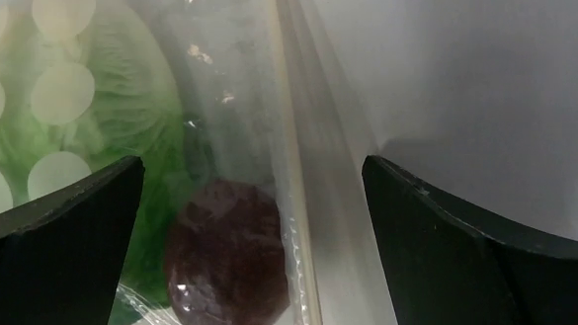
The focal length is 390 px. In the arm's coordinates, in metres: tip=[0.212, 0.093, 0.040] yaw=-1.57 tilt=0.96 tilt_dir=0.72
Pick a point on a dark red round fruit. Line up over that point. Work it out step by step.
Dark red round fruit: at (227, 284)
Where the gripper would land: (289, 149)
Error right in the image ≈ 0.005 m (as if seen from straight overhead; perspective puts the point's pixel left of the landing spot)
Error up in the image ≈ -0.042 m
Image right, in the arm's axes = (cos(yaw), sin(yaw)) = (cos(-1.57), sin(-1.57)) = (0.001, -1.000)
Image up, in the arm's axes = (-sin(yaw), cos(yaw)) = (1.000, 0.001)
Move = error right × image right + error up × image up = 0.005 × (0.001, -1.000) + (-0.042) × (1.000, 0.001) = (-0.042, -0.005) m
New position = tip + move = (0.212, 0.093) + (-0.042, -0.005) = (0.170, 0.088) m
Length of the move = √((-0.042)² + (-0.005)²) = 0.042 m
Lined up before moving (within 0.02 m)? 0.042 ≥ 0.02, so no
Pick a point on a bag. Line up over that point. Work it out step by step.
Bag: at (139, 49)
Where the gripper would land: (289, 149)
Error right in the image ≈ -0.071 m
Error up in the image ≈ 0.040 m
Image right, in the arm's axes = (cos(yaw), sin(yaw)) = (cos(-1.57), sin(-1.57)) = (0.001, -1.000)
Image up, in the arm's axes = (-sin(yaw), cos(yaw)) = (1.000, 0.001)
Move = error right × image right + error up × image up = -0.071 × (0.001, -1.000) + 0.040 × (1.000, 0.001) = (0.040, 0.071) m
New position = tip + move = (0.212, 0.093) + (0.040, 0.071) = (0.252, 0.164) m
Length of the move = √(0.040² + 0.071²) = 0.081 m
Lined up before moving (within 0.02 m)? 0.081 ≥ 0.02, so no
